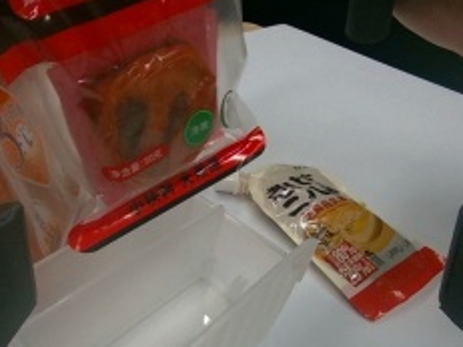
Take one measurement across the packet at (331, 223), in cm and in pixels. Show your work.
Physical size ≈ 14.9 cm
Endpoints: (267, 167), (411, 295)
Size in the image = sqrt((411 - 267)^2 + (295 - 167)^2) = 193 px
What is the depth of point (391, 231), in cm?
32.4
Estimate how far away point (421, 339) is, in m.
0.27
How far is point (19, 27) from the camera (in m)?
0.13
